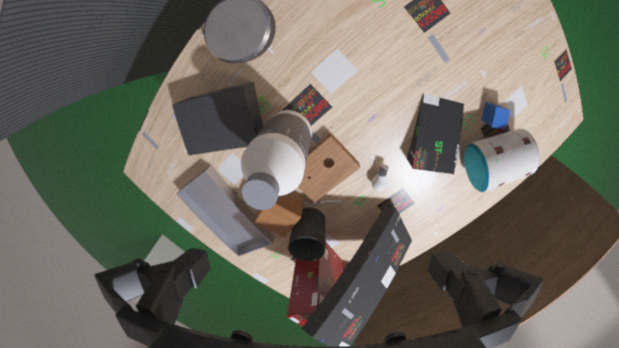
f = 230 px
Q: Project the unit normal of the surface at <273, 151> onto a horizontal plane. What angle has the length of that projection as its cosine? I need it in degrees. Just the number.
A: 32
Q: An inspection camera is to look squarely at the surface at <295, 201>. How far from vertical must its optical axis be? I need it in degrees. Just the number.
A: 90
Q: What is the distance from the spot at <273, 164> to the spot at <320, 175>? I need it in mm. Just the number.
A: 136
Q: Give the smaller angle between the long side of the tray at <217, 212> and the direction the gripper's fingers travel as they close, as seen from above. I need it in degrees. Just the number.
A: 58
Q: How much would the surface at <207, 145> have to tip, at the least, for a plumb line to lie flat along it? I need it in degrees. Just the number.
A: 90
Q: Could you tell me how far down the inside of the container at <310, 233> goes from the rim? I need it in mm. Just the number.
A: 61
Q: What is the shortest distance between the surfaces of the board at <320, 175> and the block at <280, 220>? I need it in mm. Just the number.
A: 13
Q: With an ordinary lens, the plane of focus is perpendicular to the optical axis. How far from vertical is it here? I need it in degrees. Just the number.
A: 60
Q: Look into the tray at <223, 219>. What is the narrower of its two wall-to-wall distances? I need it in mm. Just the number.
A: 86
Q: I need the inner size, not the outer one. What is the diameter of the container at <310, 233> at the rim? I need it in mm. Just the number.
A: 52
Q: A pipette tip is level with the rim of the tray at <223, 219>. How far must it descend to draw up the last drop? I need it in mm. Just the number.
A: 19
